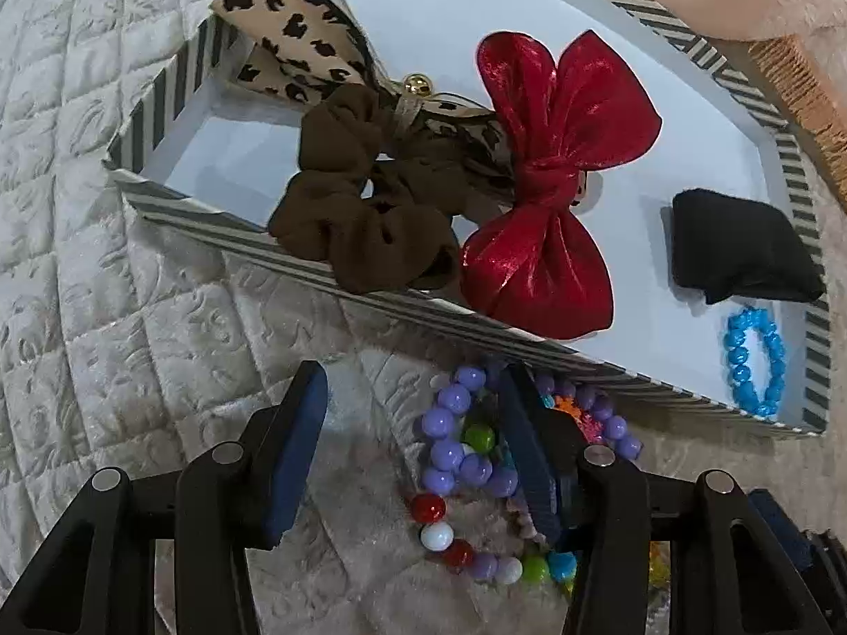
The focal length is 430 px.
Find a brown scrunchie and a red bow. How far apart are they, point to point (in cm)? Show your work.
Brown scrunchie: pixel (395, 237), depth ≈ 8.9 cm
Red bow: pixel (533, 268), depth ≈ 11.9 cm
Offset in the image plane ≈ 3.9 cm
Depth offset = 11.9 - 8.9 = 3.0 cm
Total distance = √(offset in the image plane² + depth offset²) = √(3.9² + 3.0²) = 4.9 cm
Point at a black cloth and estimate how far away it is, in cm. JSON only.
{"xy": [729, 247], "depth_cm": 15.2}
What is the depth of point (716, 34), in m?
0.252
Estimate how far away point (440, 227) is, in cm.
9.3
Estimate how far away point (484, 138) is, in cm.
13.7
